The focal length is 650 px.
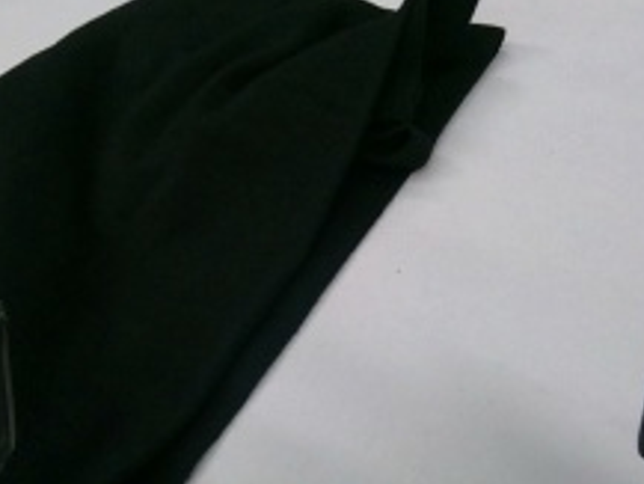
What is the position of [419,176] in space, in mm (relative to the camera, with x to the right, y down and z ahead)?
(36, -24, 248)

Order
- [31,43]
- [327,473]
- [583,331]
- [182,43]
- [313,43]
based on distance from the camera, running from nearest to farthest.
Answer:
[327,473] < [583,331] < [313,43] < [182,43] < [31,43]

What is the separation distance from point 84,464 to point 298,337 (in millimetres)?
73

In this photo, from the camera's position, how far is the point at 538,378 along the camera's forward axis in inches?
7.29

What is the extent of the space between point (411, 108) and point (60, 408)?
0.16 m

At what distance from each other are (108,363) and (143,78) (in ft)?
0.50

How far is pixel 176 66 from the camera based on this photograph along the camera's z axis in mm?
291

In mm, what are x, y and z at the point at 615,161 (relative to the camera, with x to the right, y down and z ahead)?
(105, -28, 245)

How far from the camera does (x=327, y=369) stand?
0.630 ft

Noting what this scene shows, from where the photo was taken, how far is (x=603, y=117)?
0.26 meters

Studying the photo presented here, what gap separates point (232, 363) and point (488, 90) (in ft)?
0.54

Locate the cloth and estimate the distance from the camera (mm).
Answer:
(170,215), 241 mm

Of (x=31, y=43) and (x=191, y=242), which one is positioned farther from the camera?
(x=31, y=43)

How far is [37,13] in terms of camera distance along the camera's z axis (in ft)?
1.26

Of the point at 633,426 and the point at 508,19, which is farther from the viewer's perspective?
the point at 508,19

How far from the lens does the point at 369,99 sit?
23.6 centimetres

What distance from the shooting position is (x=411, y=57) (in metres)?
0.25

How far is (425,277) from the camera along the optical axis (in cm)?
21.4
